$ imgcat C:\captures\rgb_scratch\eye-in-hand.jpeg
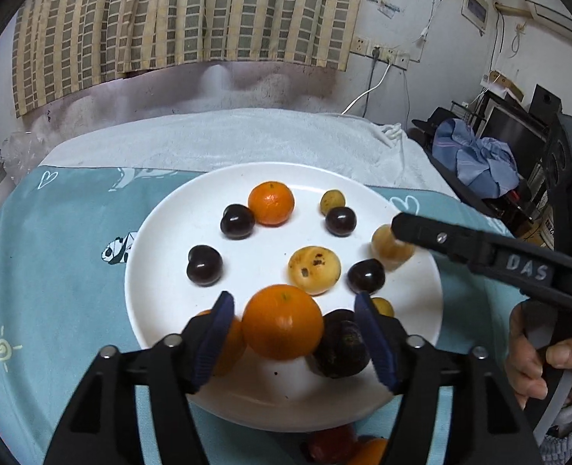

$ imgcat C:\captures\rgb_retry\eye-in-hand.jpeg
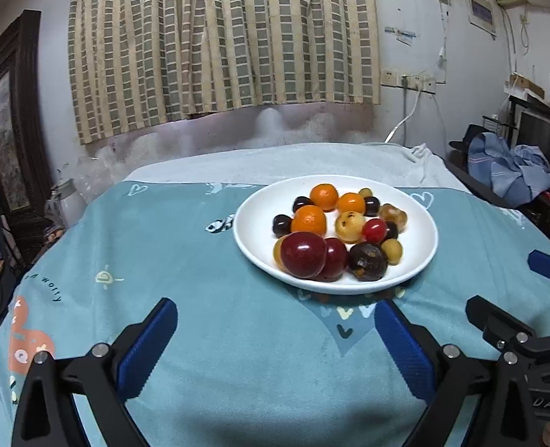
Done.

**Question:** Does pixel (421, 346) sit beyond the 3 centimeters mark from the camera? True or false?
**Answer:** True

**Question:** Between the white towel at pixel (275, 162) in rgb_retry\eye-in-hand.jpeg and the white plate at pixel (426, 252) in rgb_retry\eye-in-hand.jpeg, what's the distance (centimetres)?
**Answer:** 41.3 centimeters

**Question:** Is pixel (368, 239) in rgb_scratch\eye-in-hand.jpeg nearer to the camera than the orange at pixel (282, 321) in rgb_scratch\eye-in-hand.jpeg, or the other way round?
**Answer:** The orange at pixel (282, 321) in rgb_scratch\eye-in-hand.jpeg

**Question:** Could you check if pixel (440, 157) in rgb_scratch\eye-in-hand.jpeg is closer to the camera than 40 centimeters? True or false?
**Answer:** False

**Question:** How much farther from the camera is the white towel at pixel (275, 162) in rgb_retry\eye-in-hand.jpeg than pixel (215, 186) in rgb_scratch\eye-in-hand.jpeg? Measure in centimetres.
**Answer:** 33.2 centimeters

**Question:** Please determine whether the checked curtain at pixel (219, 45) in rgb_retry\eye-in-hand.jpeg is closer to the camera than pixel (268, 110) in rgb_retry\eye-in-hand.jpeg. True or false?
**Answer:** True

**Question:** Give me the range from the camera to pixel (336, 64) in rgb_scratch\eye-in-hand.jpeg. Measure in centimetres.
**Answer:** 70.3 centimeters

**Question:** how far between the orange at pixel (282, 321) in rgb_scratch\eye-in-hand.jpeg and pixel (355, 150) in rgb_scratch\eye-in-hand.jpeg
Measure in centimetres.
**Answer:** 35.6 centimeters

